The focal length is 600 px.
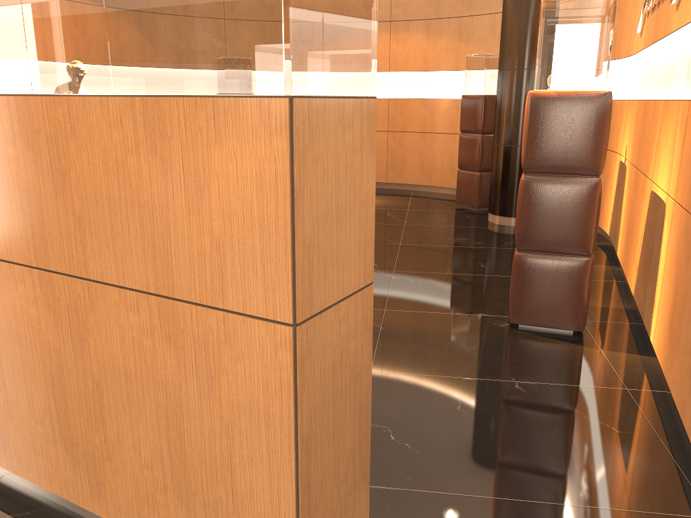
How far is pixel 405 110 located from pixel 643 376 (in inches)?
273

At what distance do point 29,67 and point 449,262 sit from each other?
169 inches

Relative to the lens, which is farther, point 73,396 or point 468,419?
point 468,419

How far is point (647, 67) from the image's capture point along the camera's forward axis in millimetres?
4638

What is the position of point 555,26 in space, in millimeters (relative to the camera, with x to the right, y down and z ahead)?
(1200, -1327, 3415)

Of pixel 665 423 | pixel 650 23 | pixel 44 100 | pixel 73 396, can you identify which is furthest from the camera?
pixel 650 23

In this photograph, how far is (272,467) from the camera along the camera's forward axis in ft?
5.01

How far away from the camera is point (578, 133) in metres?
3.47

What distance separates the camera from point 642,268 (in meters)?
3.95

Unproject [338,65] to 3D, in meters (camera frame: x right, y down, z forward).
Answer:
(-0.02, -0.46, 1.41)

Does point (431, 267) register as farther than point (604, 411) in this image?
Yes

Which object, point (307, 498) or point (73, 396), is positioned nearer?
point (307, 498)

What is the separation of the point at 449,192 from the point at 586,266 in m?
5.89

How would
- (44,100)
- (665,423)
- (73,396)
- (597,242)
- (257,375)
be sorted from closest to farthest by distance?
(257,375) → (44,100) → (73,396) → (665,423) → (597,242)

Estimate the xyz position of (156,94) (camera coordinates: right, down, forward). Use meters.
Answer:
(-0.46, -0.40, 1.45)

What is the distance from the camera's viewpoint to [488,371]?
3283 mm

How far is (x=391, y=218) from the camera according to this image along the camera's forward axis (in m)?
7.48

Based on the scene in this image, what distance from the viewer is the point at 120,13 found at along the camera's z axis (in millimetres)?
1443

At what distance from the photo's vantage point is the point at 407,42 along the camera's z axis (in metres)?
9.20

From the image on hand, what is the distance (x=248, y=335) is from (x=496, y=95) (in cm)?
695

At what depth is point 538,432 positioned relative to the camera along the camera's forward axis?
2688mm

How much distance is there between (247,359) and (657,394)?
244 cm

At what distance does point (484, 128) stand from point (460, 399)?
541 centimetres
